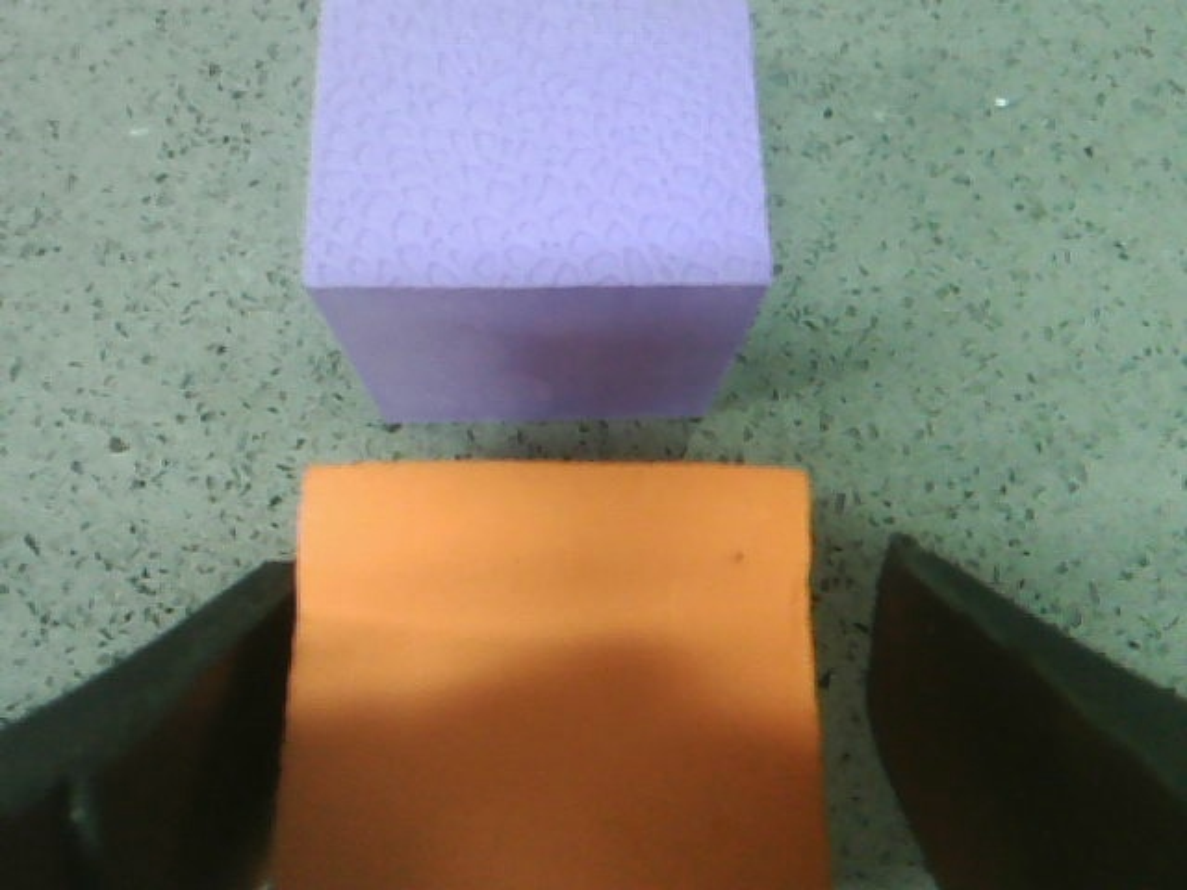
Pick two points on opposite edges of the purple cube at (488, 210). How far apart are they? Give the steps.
Real size ≈ 5.9 cm
Edges: (308, 210), (765, 210)
Size in pixels = 765 − 308 = 457 px
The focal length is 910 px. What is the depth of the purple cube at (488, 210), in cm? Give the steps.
Depth = focal length × real size / size in pixels = 910 × 5.9 / 457 = 11.7 cm
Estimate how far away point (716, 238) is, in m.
0.118
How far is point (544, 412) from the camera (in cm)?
16.7
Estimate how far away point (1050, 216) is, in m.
0.190
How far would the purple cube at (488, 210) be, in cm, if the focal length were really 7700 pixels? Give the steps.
Depth = focal length × real size / size in pixels = 7700 × 5.9 / 457 = 99.4 cm
